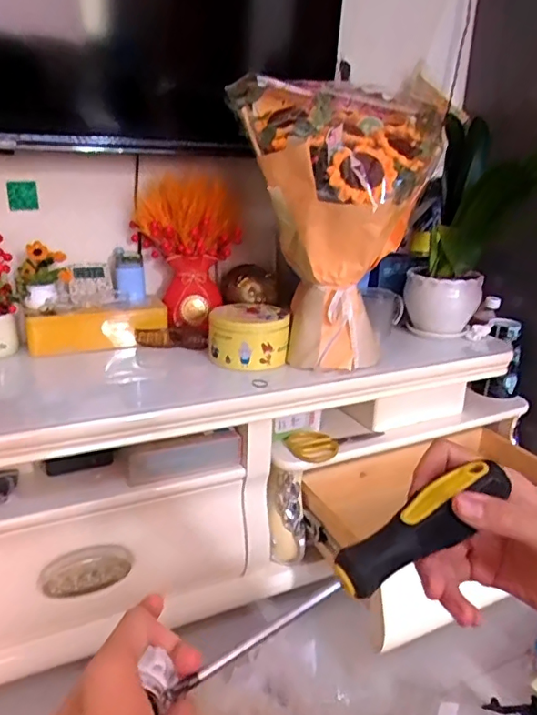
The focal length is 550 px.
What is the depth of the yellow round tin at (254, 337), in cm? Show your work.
Edges: (207, 337), (289, 337)
Physical size ≈ 13.5 cm
Apparent size = 289 - 207 = 82 px
Depth = focal length * physical size / apparent size = 550 * 13.5 / 82 = 90.5 cm
